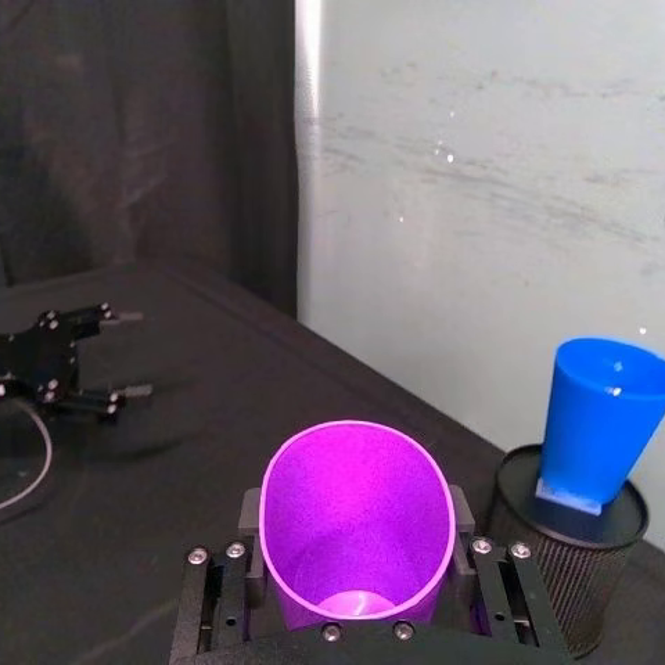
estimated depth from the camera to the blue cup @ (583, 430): 29 centimeters
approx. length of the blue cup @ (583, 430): 9 centimeters
